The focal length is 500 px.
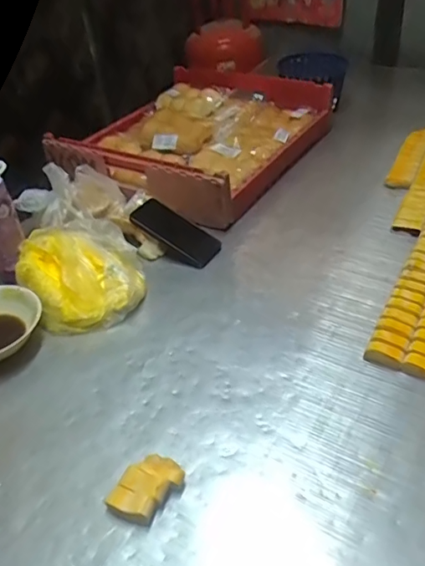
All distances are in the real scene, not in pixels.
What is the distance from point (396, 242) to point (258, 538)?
1.910 feet

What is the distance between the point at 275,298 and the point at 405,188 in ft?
1.388

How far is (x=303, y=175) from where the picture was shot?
3.604 ft

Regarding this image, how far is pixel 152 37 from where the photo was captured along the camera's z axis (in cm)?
163.7

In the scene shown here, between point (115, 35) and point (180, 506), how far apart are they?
1.457 m

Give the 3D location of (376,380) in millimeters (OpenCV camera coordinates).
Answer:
(223, 133, 678)

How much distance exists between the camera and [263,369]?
0.711m

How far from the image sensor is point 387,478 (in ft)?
1.881

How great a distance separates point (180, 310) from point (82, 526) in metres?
0.363

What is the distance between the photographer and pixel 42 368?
2.441ft

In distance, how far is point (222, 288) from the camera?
860 mm

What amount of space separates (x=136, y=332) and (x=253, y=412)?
0.236 meters

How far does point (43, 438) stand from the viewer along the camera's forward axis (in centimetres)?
65.2

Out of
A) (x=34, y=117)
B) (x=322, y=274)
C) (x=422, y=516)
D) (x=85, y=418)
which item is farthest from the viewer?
(x=34, y=117)

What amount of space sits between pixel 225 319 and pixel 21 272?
0.332 metres

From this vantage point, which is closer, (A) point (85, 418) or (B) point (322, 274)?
(A) point (85, 418)

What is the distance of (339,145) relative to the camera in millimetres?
1189

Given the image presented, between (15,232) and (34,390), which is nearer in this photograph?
(34,390)

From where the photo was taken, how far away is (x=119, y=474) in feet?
1.975

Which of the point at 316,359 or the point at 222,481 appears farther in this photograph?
the point at 316,359

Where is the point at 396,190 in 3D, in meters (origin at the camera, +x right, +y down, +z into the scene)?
(0.381, -0.191, 1.039)

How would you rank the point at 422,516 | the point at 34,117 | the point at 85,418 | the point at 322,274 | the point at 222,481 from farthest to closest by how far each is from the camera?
the point at 34,117
the point at 322,274
the point at 85,418
the point at 222,481
the point at 422,516

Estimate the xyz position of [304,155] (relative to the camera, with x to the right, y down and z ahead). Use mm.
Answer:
(206, -286, 1134)
